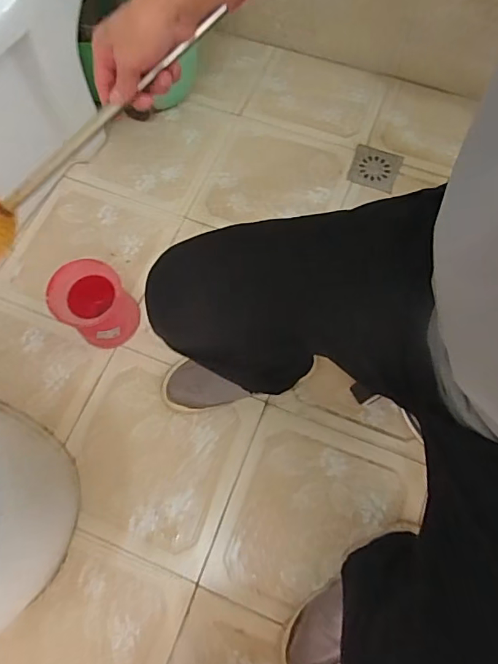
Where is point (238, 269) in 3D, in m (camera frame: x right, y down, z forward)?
(-0.009, -0.069, 0.494)

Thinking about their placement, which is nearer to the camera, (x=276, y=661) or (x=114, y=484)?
(x=276, y=661)

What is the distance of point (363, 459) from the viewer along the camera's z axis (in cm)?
84.9

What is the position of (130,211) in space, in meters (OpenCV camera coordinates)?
(-0.249, -0.265, 1.013)

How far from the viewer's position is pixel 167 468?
853 mm

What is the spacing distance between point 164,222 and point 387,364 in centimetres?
64.6

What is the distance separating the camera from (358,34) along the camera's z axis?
39.06 inches

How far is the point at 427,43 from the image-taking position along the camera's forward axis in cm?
97.7

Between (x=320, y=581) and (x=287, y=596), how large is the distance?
0.054 m

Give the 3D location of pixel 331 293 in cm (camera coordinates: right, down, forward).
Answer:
(8.9, -4.5, 50.5)

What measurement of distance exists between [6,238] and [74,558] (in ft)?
1.712

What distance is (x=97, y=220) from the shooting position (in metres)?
1.016

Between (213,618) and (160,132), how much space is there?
951mm

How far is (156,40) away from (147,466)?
2.160ft

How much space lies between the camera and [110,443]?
870mm

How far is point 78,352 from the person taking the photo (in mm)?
926

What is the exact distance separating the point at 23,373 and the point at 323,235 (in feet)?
2.206

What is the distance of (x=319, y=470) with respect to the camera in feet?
2.780

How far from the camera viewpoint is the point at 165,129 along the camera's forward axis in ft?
3.531
